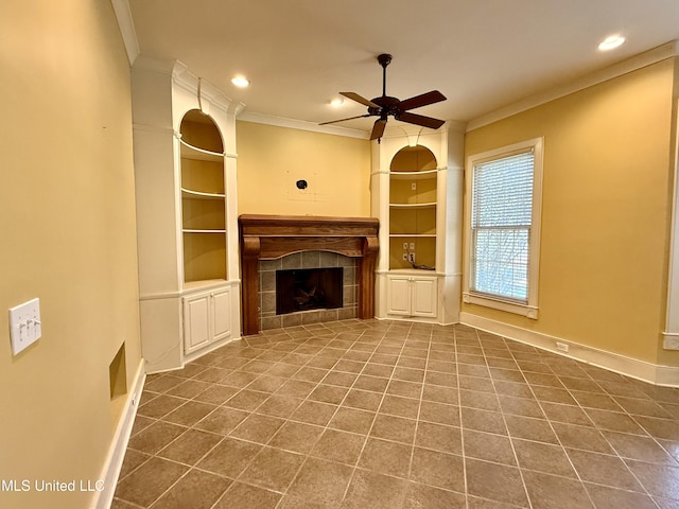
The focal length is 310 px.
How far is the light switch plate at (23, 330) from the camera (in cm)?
88.3
